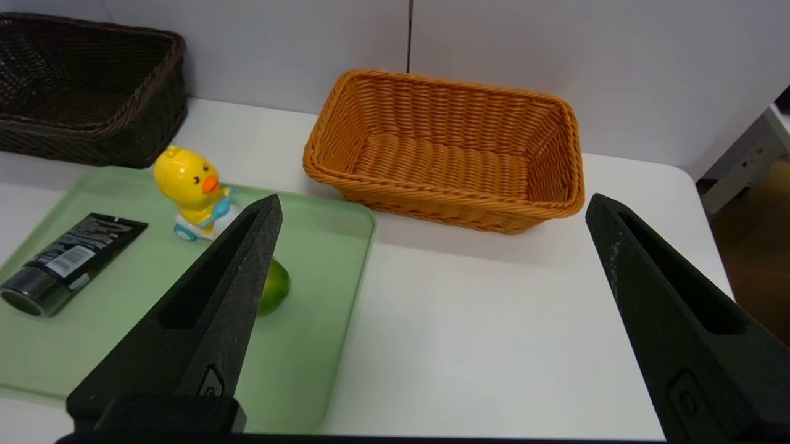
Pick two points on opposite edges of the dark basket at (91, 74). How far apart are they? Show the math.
Real span ≈ 19.3 cm
Edges: (80, 163), (98, 23)
Span in the image = sqrt((98 - 80)^2 + (163 - 23)^2) = 141 px
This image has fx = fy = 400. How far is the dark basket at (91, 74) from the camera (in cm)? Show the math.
Distance from the camera = focal length * real span / span in the image = 400 * 19.3 / 141 = 54.8 cm
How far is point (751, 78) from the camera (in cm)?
44.7
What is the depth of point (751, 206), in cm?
148.0
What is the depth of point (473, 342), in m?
0.40
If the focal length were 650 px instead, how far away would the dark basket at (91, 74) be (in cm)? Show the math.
Distance from the camera = focal length * real span / span in the image = 650 * 19.3 / 141 = 89.0 cm
